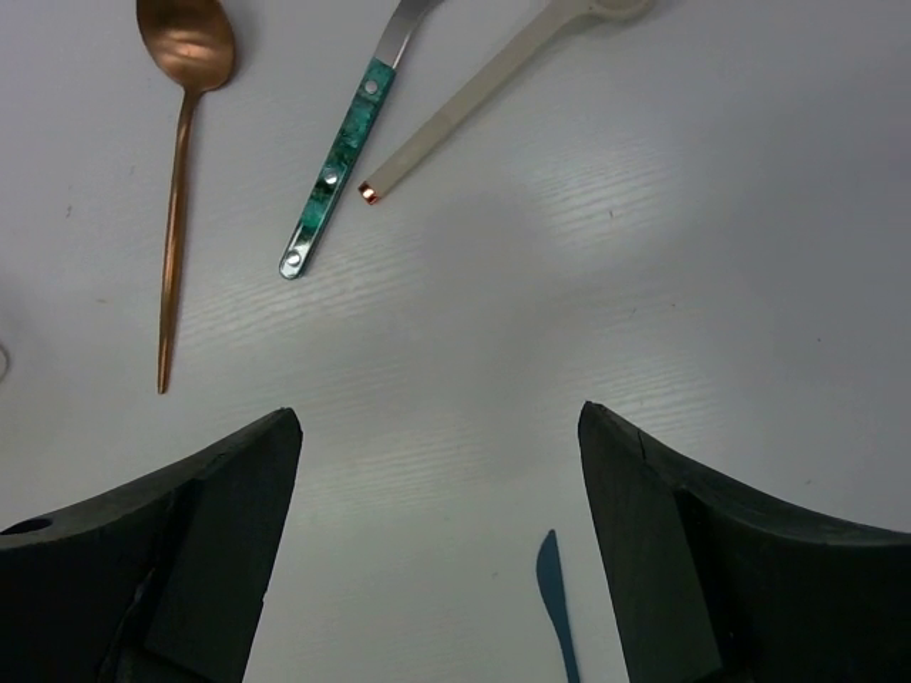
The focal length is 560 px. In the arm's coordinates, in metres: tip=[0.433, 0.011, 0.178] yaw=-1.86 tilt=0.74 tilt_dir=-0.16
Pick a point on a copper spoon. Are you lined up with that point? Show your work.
Copper spoon: at (178, 143)
Going straight down, the gripper lands at: (481, 342)
Error right in the picture ~ -0.151 m
Error up in the picture ~ 0.104 m
Picture right, in the arm's axes = (cos(yaw), sin(yaw)) = (cos(-1.86), sin(-1.86)) = (-0.285, -0.958)
Picture up, in the arm's axes = (-sin(yaw), cos(yaw)) = (0.958, -0.285)
Move = error right * picture right + error up * picture up = -0.151 * (-0.285, -0.958) + 0.104 * (0.958, -0.285) = (0.143, 0.115) m
New position = tip + move = (0.433, 0.011) + (0.143, 0.115) = (0.576, 0.126) m
Length of the move = sqrt(0.143**2 + 0.115**2) = 0.184 m
Lined up (within 0.02 m)? 0.184 >= 0.02, so no
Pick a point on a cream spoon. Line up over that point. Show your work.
Cream spoon: at (463, 106)
Going straight down, the gripper lands at: (481, 342)
Error right in the picture ~ -0.007 m
Error up in the picture ~ 0.115 m
Picture right, in the arm's axes = (cos(yaw), sin(yaw)) = (cos(-1.86), sin(-1.86)) = (-0.285, -0.958)
Picture up, in the arm's axes = (-sin(yaw), cos(yaw)) = (0.958, -0.285)
Move = error right * picture right + error up * picture up = -0.007 * (-0.285, -0.958) + 0.115 * (0.958, -0.285) = (0.112, -0.026) m
New position = tip + move = (0.433, 0.011) + (0.112, -0.026) = (0.545, -0.015) m
Length of the move = sqrt(0.112**2 + (-0.026)**2) = 0.115 m
Lined up to begin with (within 0.02 m)? 0.115 >= 0.02, so no
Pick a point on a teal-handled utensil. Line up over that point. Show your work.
Teal-handled utensil: at (342, 157)
Going straight down, the gripper lands at: (481, 342)
Error right in the picture ~ -0.067 m
Error up in the picture ~ 0.094 m
Picture right, in the arm's axes = (cos(yaw), sin(yaw)) = (cos(-1.86), sin(-1.86)) = (-0.285, -0.958)
Picture up, in the arm's axes = (-sin(yaw), cos(yaw)) = (0.958, -0.285)
Move = error right * picture right + error up * picture up = -0.067 * (-0.285, -0.958) + 0.094 * (0.958, -0.285) = (0.109, 0.037) m
New position = tip + move = (0.433, 0.011) + (0.109, 0.037) = (0.542, 0.048) m
Length of the move = sqrt(0.109**2 + 0.037**2) = 0.115 m
Lined up to begin with (within 0.02 m)? 0.115 >= 0.02, so no
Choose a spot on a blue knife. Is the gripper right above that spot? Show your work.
Blue knife: at (558, 612)
Going straight down, the gripper lands at: (481, 342)
Error right in the picture ~ 0.043 m
Error up in the picture ~ -0.158 m
Picture right, in the arm's axes = (cos(yaw), sin(yaw)) = (cos(-1.86), sin(-1.86)) = (-0.285, -0.958)
Picture up, in the arm's axes = (-sin(yaw), cos(yaw)) = (0.958, -0.285)
Move = error right * picture right + error up * picture up = 0.043 * (-0.285, -0.958) + (-0.158) * (0.958, -0.285) = (-0.164, 0.004) m
New position = tip + move = (0.433, 0.011) + (-0.164, 0.004) = (0.269, 0.015) m
Length of the move = sqrt((-0.164)**2 + 0.004**2) = 0.164 m
Lined up (within 0.02 m)? 0.164 >= 0.02, so no
